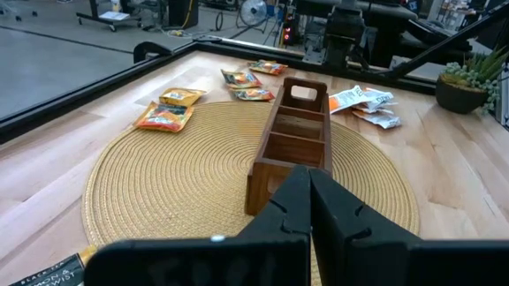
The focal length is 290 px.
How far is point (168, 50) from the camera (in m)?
0.635
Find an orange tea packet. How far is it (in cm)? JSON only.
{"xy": [266, 66], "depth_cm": 70.1}
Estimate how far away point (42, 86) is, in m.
2.145
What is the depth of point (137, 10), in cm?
364.8
